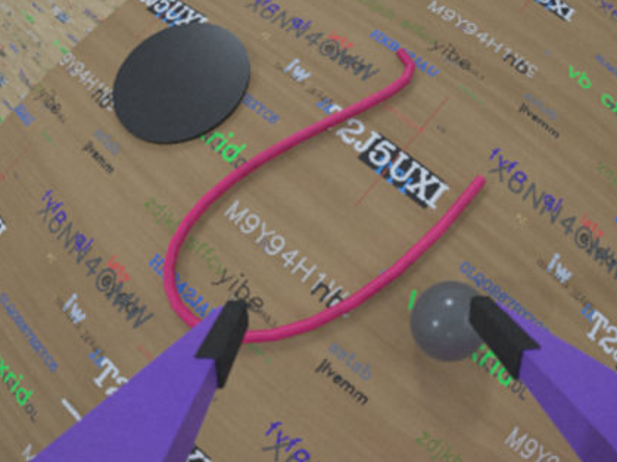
<question>The coaster near 181,83 vs the ball near 445,322: is the first one nearer the camera?</question>
<answer>nope</answer>
<question>The ball near 445,322 to the coaster near 181,83, how far?</question>
<answer>It's about 210 mm.</answer>
<question>Distance of the spot at 567,31 from the lens?</question>
<answer>Somewhere near 272 mm.</answer>
